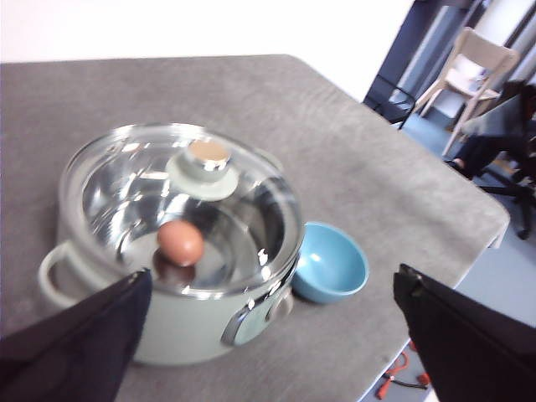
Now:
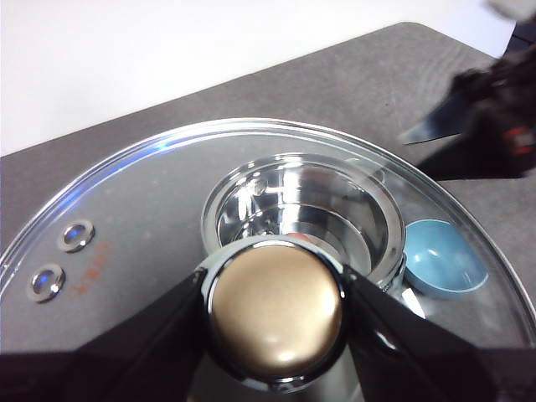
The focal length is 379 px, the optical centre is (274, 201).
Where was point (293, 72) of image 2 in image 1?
[180, 69]
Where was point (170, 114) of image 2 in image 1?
[23, 76]
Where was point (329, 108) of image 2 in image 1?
[216, 111]
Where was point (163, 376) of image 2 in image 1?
on the gripper
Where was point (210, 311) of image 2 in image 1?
moved
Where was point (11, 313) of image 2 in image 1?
out of view
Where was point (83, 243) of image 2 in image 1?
out of view
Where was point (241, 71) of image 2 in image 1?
[121, 53]
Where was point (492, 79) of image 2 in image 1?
moved
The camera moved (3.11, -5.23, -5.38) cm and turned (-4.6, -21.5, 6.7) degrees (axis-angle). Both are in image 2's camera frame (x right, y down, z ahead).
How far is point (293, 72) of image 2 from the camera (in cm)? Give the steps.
Match in image 1: (180, 69)
Lens distortion: small
Without the rotation = (180, 69) rotated by (4.6, 21.5, -6.7) degrees = (307, 42)
Shift in y = 42 - 72 = -30 px
Pixels from centre = 42 - 201 = -159 px
Depth = (focal length * move down - pixels from centre * move ahead) / shift = (379 * (-5.23) - (-159) * (-5.38)) / (-30) = (-1982.17 - 855.42) / (-30) = -2837.59 / (-30) = 94.6 cm
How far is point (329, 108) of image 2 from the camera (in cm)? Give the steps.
Match in image 1: (216, 111)
Lens distortion: small
Without the rotation = (216, 111) rotated by (4.6, 21.5, -6.7) degrees = (348, 76)
Shift in y = 76 - 108 = -32 px
Pixels from centre = 76 - 201 = -125 px
Depth = (focal length * move down - pixels from centre * move ahead) / shift = (379 * (-5.23) - (-125) * (-5.38)) / (-32) = (-1982.17 - 672.5) / (-32) = -2654.67 / (-32) = 83.0 cm
